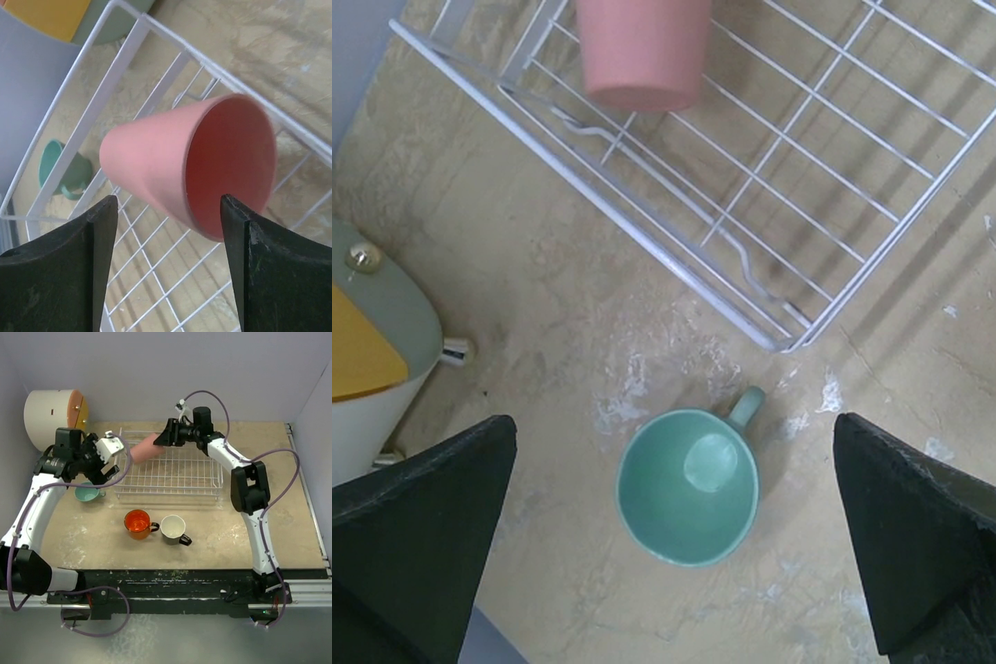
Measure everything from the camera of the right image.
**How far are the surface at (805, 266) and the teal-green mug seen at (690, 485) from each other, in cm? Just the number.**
16.7

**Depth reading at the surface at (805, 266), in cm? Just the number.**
33.7

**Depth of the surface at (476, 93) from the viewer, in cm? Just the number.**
25.3

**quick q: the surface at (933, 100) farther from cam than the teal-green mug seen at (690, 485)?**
No

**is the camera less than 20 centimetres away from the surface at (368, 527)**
Yes

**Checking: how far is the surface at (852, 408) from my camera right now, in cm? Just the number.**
33.0

